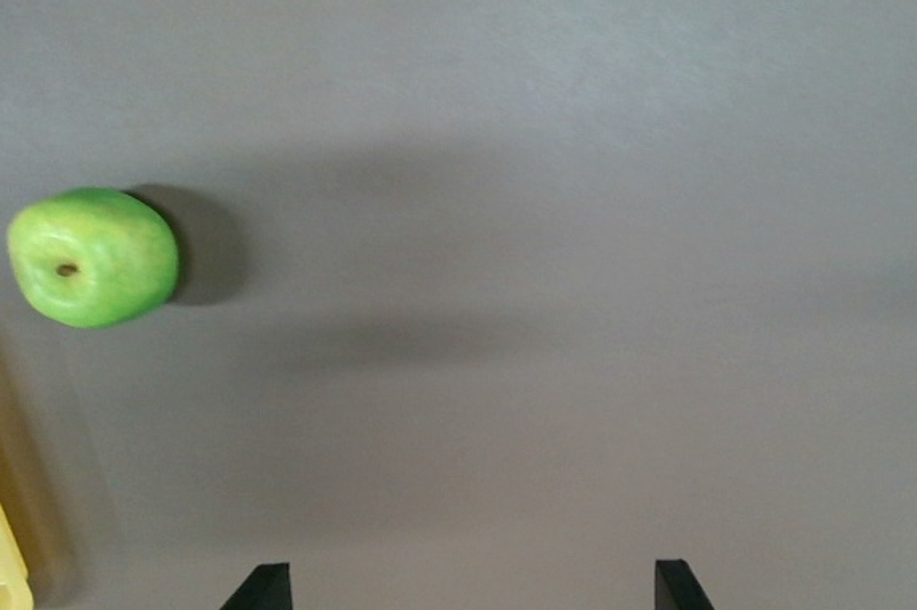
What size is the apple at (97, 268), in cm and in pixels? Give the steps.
Real size ≈ 7.7 cm
Opposite edges: (74, 189), (114, 322)
Size in the image = √((114 − 74)² + (322 − 189)²) = 139 px
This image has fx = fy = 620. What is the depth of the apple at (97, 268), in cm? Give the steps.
Depth = focal length × real size ÷ size in the image = 620 × 7.7 ÷ 139 = 34.3 cm
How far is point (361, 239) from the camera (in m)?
0.401
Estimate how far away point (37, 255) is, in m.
0.332
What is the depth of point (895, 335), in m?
0.434
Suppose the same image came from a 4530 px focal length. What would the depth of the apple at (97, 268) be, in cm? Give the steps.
Depth = focal length × real size ÷ size in the image = 4530 × 7.7 ÷ 139 = 250.9 cm
